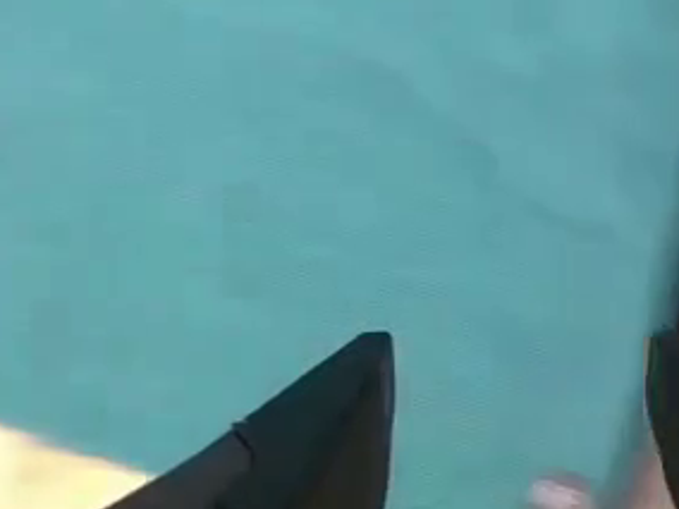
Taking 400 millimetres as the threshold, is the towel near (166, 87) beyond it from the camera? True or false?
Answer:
False.
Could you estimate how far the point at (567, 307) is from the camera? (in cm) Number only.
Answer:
19.7
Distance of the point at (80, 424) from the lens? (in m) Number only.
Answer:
0.227
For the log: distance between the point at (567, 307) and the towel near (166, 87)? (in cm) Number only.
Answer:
12.2
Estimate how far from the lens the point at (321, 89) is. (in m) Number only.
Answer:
0.207
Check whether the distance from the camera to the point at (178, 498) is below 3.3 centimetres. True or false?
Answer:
False.
